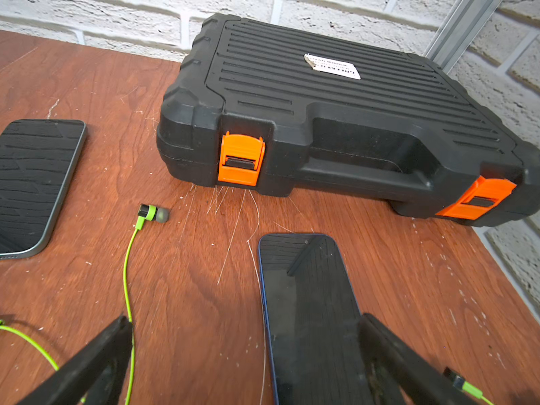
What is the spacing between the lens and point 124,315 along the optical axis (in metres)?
0.14

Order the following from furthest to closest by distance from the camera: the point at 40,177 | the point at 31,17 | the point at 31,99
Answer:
the point at 31,17 > the point at 31,99 > the point at 40,177

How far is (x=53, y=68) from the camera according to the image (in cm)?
28.5

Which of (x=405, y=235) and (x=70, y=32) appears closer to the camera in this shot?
(x=405, y=235)

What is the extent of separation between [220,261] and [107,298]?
79mm

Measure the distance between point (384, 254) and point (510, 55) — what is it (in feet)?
0.96

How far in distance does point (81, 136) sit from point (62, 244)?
0.370ft

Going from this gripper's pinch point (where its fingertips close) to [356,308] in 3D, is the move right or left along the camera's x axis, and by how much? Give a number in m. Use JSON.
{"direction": "right", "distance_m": 0.073}

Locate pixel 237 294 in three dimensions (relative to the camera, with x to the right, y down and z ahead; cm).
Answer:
(-2.5, 6.2, 16.4)

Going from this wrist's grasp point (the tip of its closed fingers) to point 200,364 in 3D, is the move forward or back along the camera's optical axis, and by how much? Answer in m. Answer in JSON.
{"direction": "forward", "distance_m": 0.039}

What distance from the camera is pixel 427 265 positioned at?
22.8 cm

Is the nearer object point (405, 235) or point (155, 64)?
point (405, 235)

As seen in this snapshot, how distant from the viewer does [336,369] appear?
0.15 meters

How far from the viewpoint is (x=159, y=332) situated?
138mm

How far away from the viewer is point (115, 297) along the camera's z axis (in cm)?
14.2

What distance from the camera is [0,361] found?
110 millimetres

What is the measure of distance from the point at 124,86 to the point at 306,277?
1.062 ft

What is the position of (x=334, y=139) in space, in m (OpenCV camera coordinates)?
(0.058, -0.054, 0.216)

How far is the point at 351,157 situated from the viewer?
230 millimetres

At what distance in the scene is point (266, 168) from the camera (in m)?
0.19

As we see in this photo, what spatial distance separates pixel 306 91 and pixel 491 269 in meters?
0.24

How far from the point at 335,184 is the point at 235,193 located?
3.57 inches

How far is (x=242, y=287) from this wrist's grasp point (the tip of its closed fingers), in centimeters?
7.4

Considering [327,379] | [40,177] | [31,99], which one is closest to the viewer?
[327,379]

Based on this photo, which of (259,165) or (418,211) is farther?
(418,211)

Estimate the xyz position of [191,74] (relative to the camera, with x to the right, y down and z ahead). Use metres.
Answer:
(-0.068, -0.103, 0.188)

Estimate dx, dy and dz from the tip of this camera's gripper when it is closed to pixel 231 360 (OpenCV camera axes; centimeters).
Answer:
(-1.5, 4.2, 4.4)
